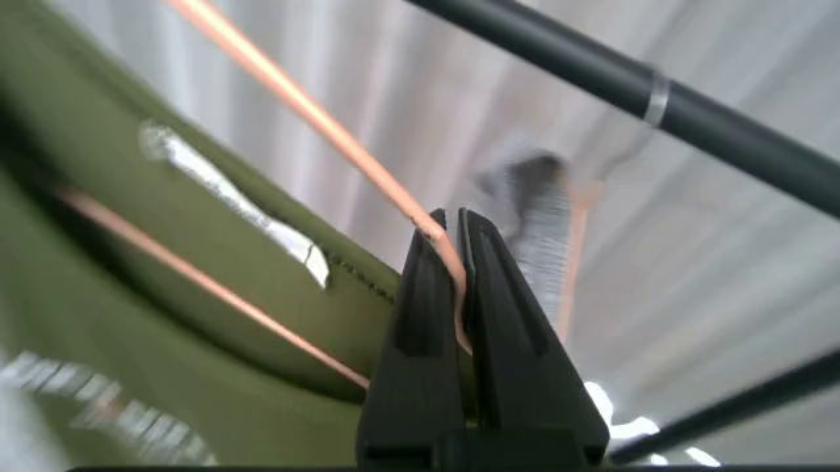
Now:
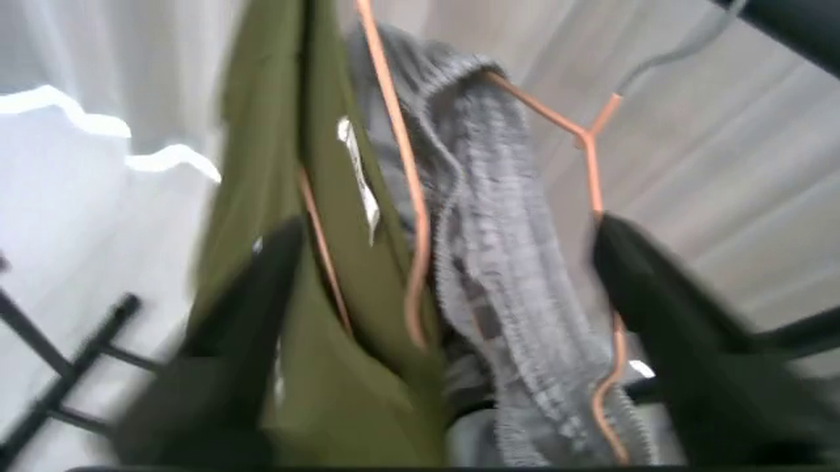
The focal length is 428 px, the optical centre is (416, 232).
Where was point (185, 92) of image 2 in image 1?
[281, 165]
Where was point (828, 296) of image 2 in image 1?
out of view
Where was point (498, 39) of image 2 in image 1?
[550, 127]
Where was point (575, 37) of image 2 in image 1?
[620, 126]
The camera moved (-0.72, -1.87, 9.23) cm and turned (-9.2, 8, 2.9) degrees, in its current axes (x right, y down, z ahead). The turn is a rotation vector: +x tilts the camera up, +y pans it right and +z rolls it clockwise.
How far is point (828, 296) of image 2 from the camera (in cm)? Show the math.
Match in image 1: out of view, so can't triangulate
Depth ~ 98.0 cm
